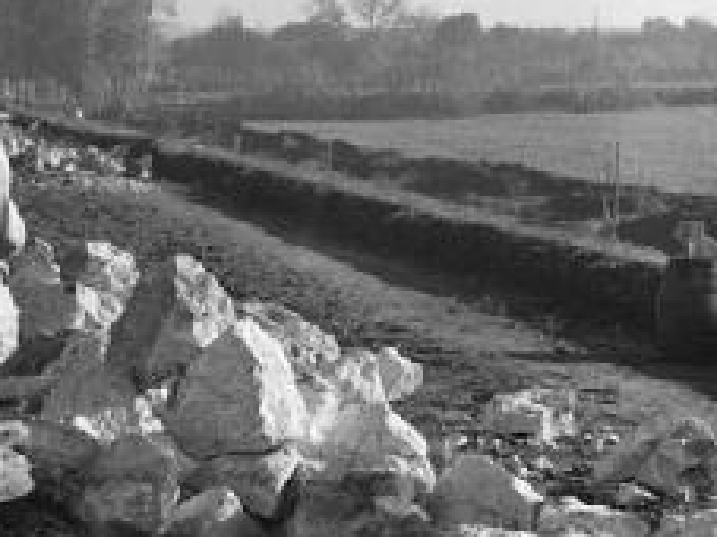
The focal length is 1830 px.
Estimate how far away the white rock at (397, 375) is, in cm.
910.9
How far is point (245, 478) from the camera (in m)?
6.156
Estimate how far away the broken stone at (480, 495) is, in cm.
596.9
